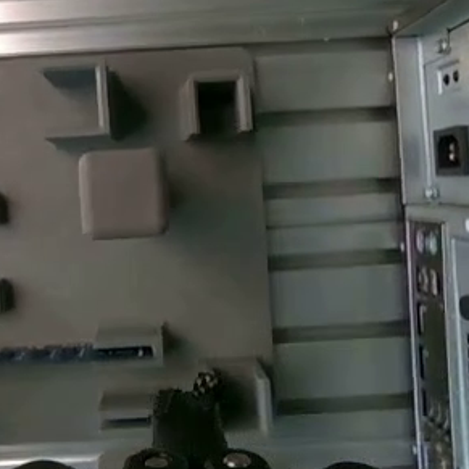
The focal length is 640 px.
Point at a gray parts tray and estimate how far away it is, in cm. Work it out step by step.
Position in the image: (70, 261)
Edge pixels: (54, 57), (79, 439)
Span in pixels = √((79 - 54)² + (439 - 57)²) = 383 px
Physical span ≈ 20.4 cm
Depth = focal length · physical span / span in pixels = 640 · 20.4 / 383 = 34.1 cm
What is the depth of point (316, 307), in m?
0.350
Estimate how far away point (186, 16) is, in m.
0.355
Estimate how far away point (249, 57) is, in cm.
35.2
